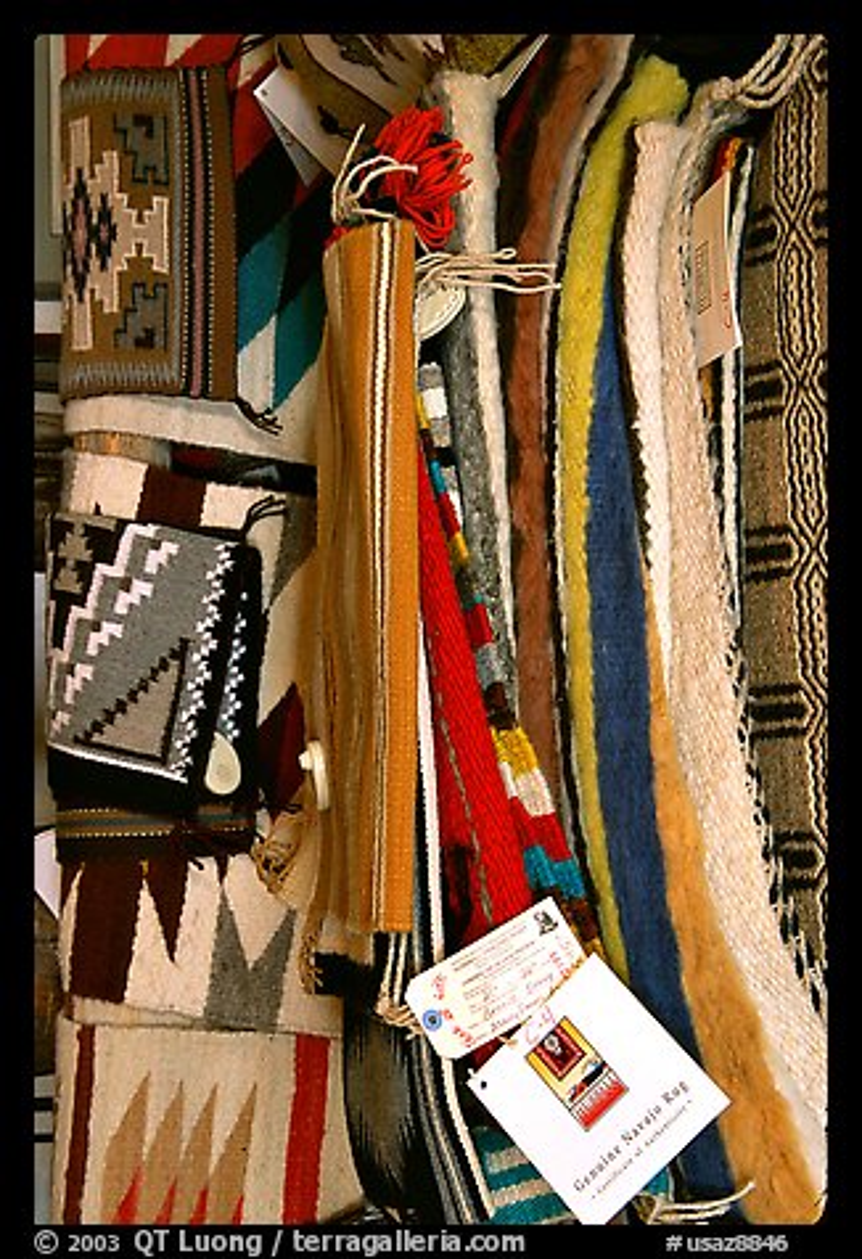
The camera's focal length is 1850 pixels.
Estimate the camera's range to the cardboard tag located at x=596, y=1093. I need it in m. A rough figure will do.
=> 0.99 metres
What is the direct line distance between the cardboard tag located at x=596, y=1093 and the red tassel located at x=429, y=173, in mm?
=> 511 millimetres
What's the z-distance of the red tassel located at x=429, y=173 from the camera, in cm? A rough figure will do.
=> 103 centimetres
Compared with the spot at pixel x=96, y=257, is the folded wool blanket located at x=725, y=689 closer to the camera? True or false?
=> true
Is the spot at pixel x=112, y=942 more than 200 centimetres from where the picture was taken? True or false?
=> false
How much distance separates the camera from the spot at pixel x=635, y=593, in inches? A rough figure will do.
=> 39 inches
